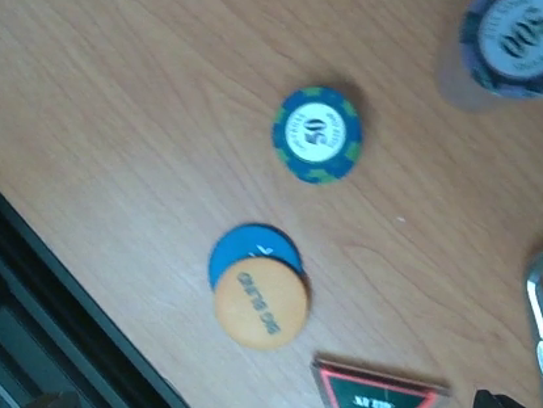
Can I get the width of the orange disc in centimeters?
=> 4.7 centimeters
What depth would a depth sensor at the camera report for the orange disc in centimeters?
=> 26.0 centimeters
